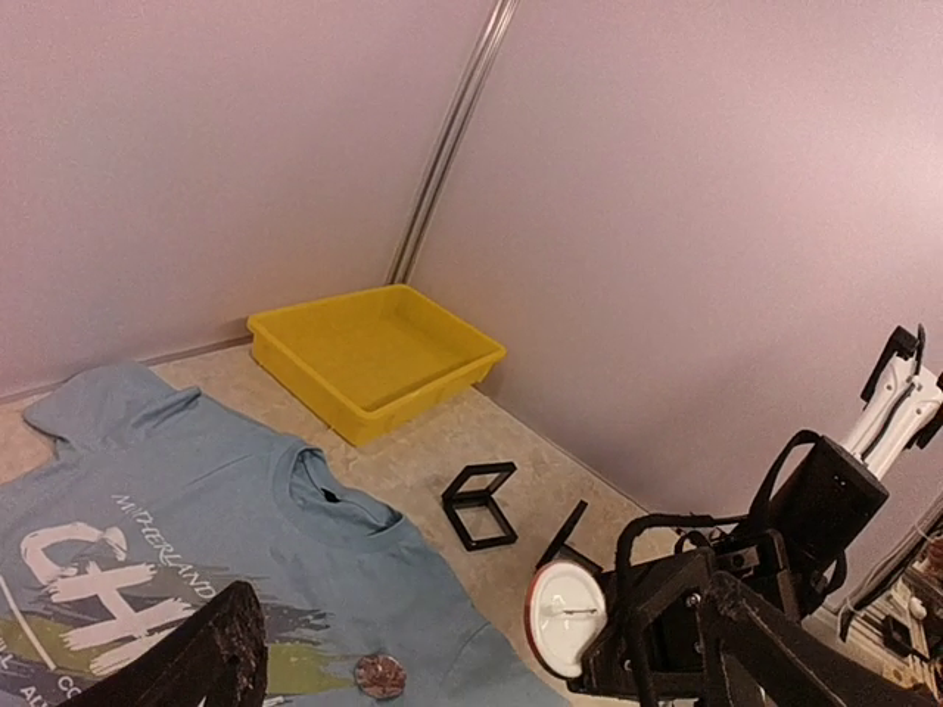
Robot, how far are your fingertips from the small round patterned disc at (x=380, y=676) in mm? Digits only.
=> 366
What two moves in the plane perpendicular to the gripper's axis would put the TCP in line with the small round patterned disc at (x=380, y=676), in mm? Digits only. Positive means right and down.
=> [-77, 321]
